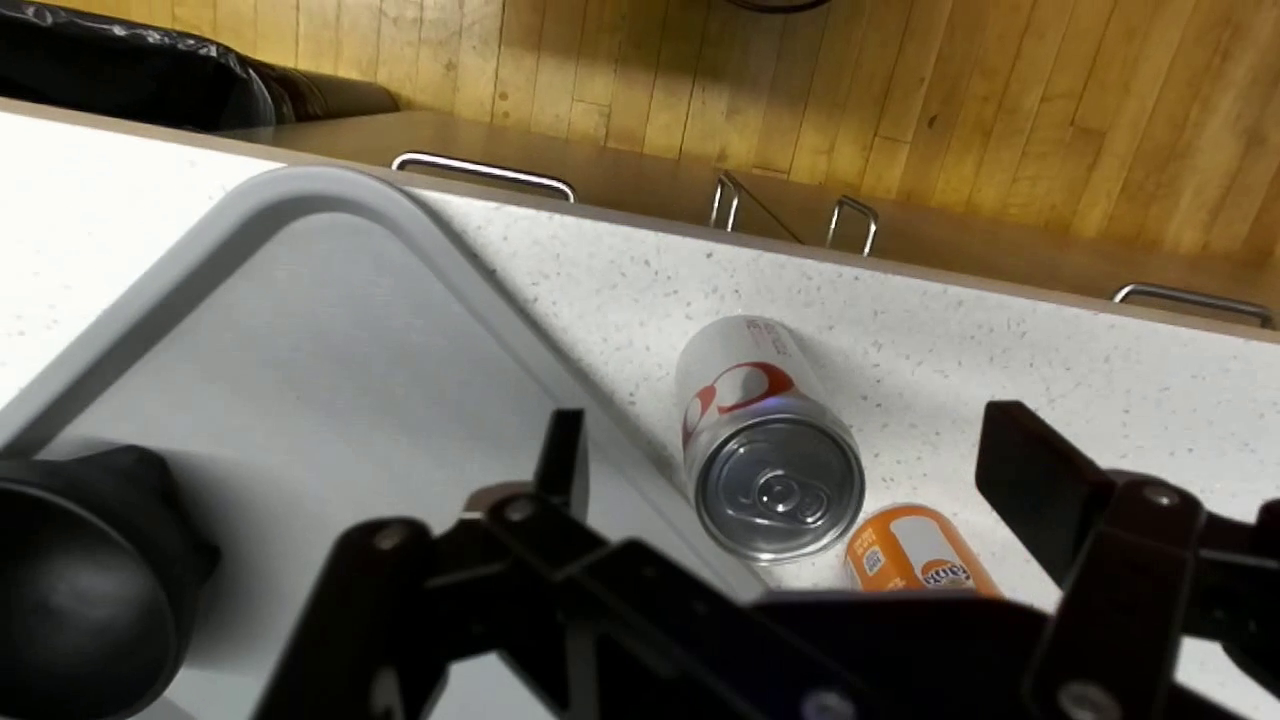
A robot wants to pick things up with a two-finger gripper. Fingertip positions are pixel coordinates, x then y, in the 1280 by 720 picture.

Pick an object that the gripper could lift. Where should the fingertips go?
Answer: [[661, 485], [868, 409]]

